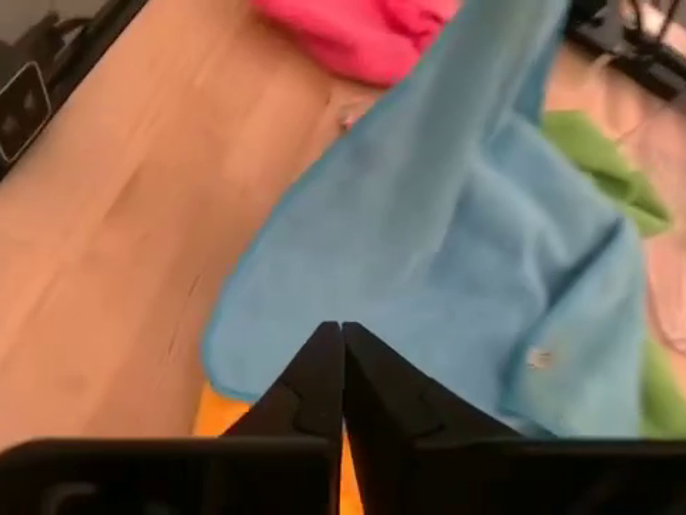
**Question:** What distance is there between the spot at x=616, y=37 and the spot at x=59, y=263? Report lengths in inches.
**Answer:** 23.8

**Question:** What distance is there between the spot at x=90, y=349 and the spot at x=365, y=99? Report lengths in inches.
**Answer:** 10.7

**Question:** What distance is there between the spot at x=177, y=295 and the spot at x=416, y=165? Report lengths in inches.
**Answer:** 5.8

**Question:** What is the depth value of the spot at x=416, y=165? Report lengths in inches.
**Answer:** 9.0

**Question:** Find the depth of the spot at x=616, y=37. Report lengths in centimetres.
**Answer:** 54.4

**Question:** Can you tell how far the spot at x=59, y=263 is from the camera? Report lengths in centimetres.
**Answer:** 23.5

